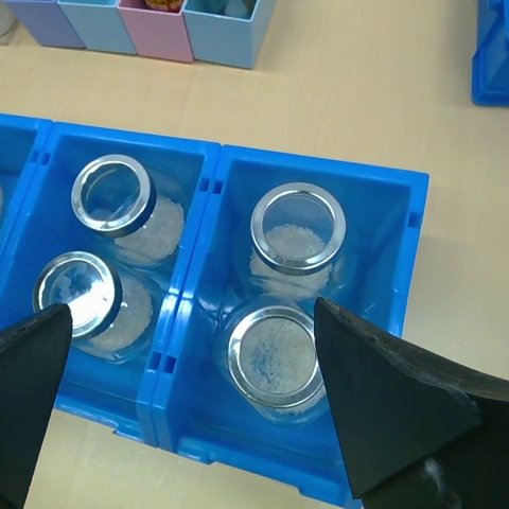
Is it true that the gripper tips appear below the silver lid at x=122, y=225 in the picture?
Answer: yes
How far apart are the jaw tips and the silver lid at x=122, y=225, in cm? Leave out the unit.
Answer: 18.9
